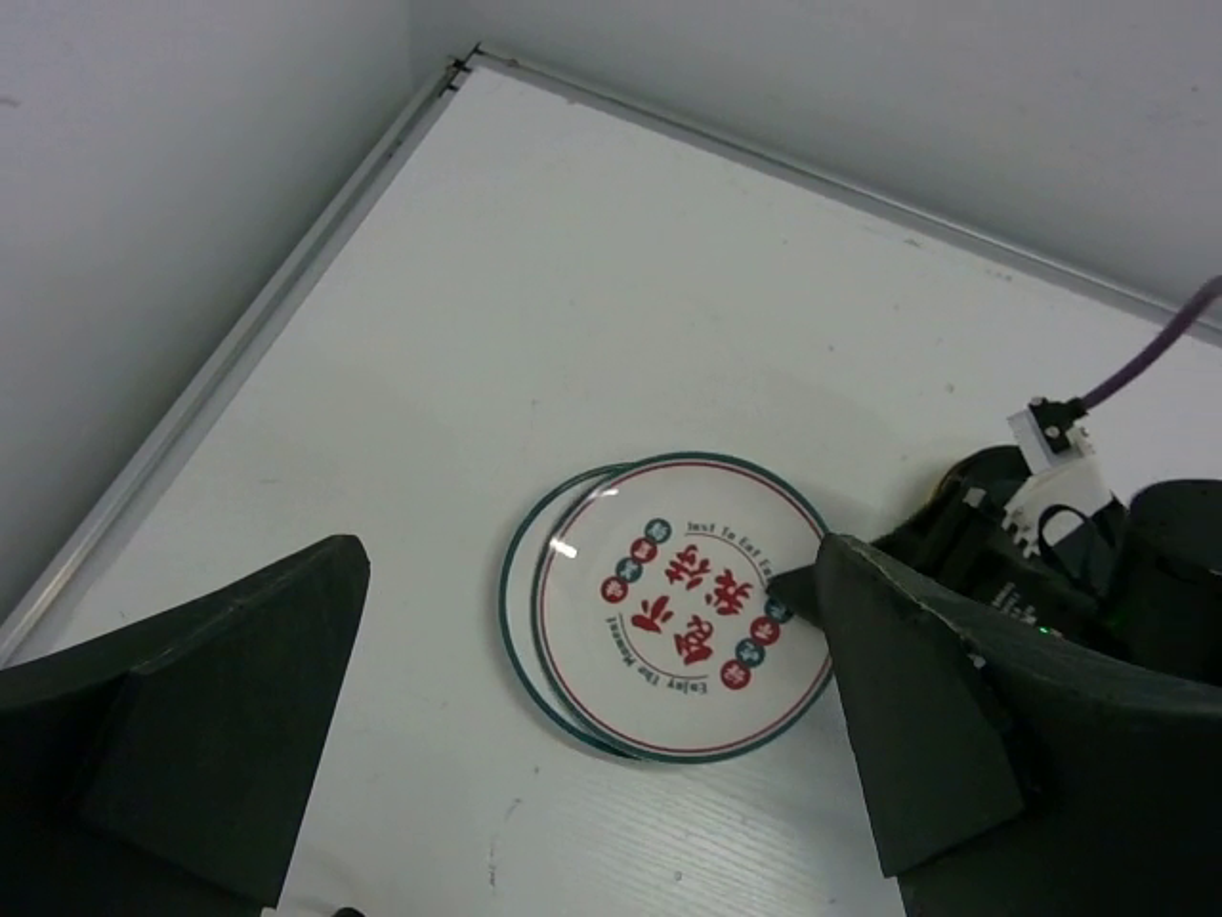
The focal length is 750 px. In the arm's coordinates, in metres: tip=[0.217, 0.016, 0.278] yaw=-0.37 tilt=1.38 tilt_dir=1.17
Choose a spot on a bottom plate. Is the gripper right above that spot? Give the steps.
Bottom plate: pixel (520, 583)
Where the gripper would land: (529, 750)
Gap right in the picture ≈ -0.010 m
Gap up in the picture ≈ 0.093 m
Picture right, in the arm's axes = (cos(yaw), sin(yaw)) = (cos(-0.37), sin(-0.37)) = (0.932, -0.362)
Picture up, in the arm's axes = (-sin(yaw), cos(yaw)) = (0.362, 0.932)
Move = gap right * picture right + gap up * picture up = -0.010 * (0.932, -0.362) + 0.093 * (0.362, 0.932) = (0.024, 0.090) m
New position = tip + move = (0.217, 0.016) + (0.024, 0.090) = (0.241, 0.106) m
Distance to move = sqrt(0.024^2 + 0.090^2) = 0.093 m
Lined up (within 0.02 m)? 0.093 >= 0.02, so no
